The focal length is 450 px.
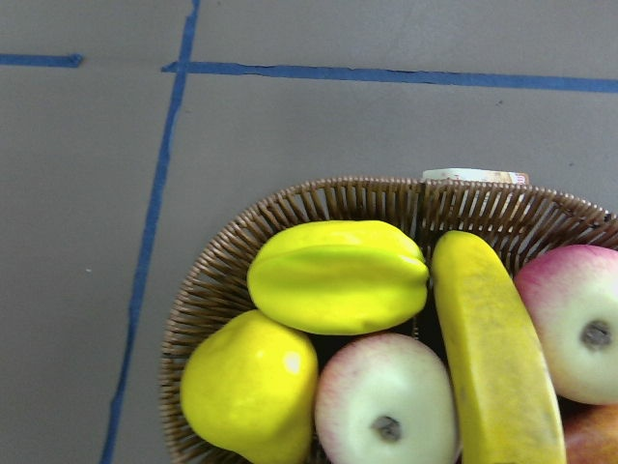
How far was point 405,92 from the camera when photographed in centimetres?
31.3

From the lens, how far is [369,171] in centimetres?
30.6

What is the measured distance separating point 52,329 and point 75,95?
0.178 metres

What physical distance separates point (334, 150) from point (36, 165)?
8.98 inches

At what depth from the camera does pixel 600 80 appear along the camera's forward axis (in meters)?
0.298

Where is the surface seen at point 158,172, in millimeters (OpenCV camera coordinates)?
(-110, -42, 326)

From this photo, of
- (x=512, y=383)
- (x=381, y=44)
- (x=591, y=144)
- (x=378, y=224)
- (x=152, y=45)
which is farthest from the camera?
(x=152, y=45)

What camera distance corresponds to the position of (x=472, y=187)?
0.250 metres

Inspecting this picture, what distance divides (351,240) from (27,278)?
0.837ft

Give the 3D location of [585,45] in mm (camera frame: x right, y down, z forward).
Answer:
(188, -126, 304)

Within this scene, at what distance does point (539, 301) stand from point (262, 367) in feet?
0.416

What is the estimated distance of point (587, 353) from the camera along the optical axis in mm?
191

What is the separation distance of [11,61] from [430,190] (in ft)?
1.143

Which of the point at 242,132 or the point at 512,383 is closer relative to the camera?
the point at 512,383

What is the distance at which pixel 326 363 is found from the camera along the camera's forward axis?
0.681 feet

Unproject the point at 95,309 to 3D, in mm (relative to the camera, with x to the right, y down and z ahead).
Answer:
(-151, 56, 313)

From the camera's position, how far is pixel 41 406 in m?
0.305

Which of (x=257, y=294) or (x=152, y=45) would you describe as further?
(x=152, y=45)

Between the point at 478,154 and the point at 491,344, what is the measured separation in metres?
0.167

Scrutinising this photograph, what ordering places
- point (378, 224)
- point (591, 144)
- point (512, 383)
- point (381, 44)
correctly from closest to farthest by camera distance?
point (512, 383) → point (378, 224) → point (591, 144) → point (381, 44)

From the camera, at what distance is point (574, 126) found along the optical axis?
295 mm

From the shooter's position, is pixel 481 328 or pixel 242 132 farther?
pixel 242 132

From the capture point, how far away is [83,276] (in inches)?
12.55
